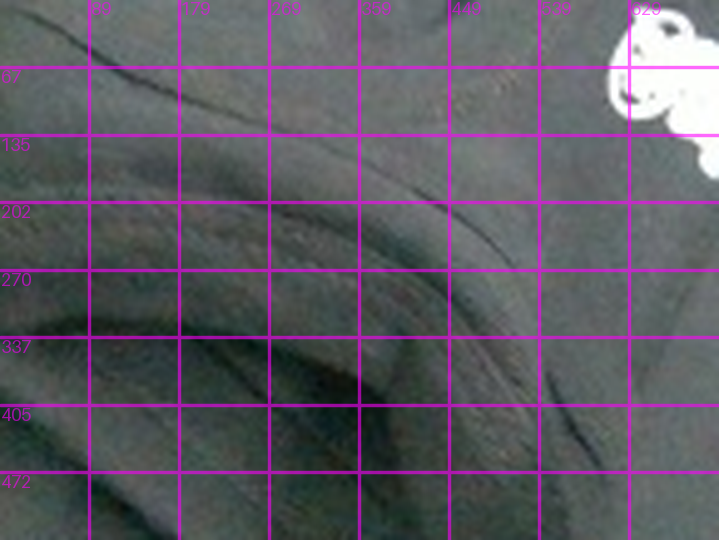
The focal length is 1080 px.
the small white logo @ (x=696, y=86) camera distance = 19.2 cm
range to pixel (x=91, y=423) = 13.6 cm
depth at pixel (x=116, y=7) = 13.2 cm
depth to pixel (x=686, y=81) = 19.1 cm
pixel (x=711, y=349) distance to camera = 17.7 cm
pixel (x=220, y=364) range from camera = 14.1 cm
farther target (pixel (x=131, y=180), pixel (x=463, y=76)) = pixel (x=463, y=76)
